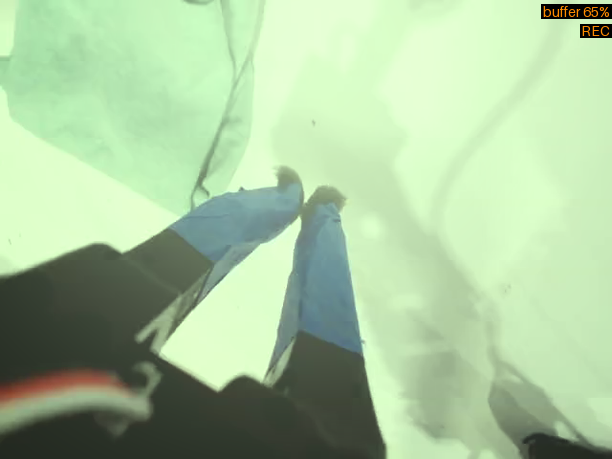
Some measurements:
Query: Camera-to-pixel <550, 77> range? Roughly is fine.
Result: approximately 22 cm
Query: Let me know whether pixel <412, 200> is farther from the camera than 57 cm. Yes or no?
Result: no
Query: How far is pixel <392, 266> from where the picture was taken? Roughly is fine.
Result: approximately 29 cm
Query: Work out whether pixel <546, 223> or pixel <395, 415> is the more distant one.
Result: pixel <395, 415>
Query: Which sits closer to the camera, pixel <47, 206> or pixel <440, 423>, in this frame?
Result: pixel <440, 423>
